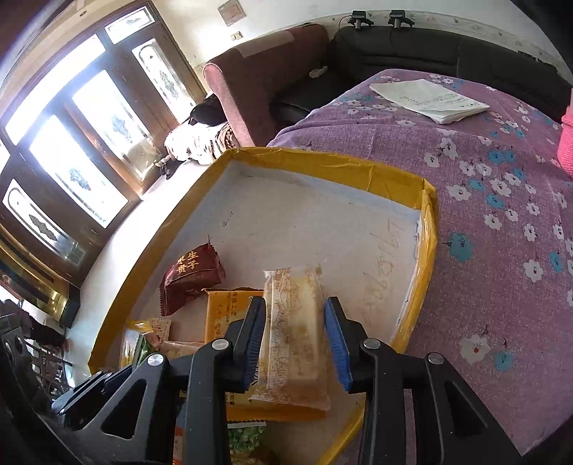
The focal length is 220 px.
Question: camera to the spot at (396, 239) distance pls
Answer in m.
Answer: About 0.166m.

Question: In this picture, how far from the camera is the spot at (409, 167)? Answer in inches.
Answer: Its depth is about 8.1in.

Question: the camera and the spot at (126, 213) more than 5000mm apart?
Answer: No

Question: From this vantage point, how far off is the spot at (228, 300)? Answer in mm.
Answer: I'd say 143mm.

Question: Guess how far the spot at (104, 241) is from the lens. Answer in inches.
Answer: Roughly 83.4in from the viewpoint.

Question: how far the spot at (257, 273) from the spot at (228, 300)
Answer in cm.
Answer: 4.7cm or so.

